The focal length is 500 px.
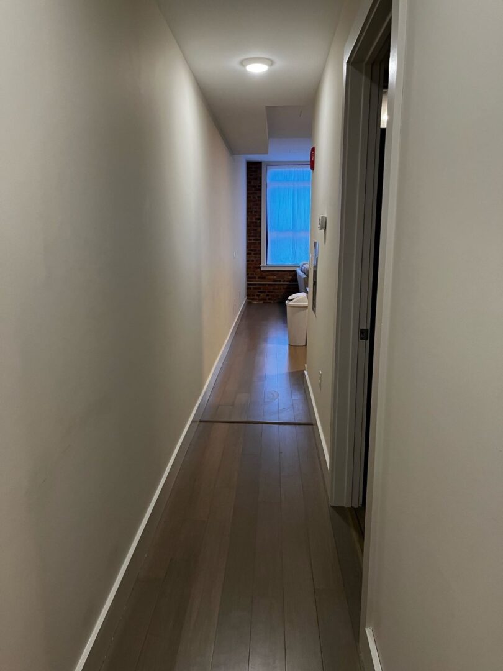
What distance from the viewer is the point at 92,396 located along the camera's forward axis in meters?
1.60

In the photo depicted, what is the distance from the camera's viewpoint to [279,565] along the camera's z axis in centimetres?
216

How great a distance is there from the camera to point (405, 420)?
124 centimetres

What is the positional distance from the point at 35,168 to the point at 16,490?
29.7 inches

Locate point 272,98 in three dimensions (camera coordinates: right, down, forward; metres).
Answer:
(0.16, -1.87, 3.95)

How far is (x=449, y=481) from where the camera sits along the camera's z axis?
943mm

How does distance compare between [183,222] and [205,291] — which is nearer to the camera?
[183,222]

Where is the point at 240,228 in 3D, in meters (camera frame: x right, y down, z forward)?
(-0.17, -1.71, 8.00)

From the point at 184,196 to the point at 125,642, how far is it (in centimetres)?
246

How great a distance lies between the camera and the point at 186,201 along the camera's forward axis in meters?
3.29

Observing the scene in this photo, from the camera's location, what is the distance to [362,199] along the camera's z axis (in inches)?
91.1

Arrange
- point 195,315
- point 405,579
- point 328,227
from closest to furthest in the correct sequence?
point 405,579 → point 328,227 → point 195,315

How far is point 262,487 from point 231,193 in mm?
4616

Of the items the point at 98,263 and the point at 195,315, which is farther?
the point at 195,315

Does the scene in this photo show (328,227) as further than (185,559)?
Yes

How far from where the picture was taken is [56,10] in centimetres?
131

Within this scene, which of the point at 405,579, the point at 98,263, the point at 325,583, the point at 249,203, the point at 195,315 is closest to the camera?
the point at 405,579

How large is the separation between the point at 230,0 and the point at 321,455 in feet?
8.11

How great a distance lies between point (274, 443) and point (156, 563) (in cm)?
140

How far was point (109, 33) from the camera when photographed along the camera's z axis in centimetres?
173

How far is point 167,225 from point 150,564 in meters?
1.67

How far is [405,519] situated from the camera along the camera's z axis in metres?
1.24

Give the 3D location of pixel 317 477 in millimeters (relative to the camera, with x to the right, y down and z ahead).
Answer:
(386, 835, 2939)
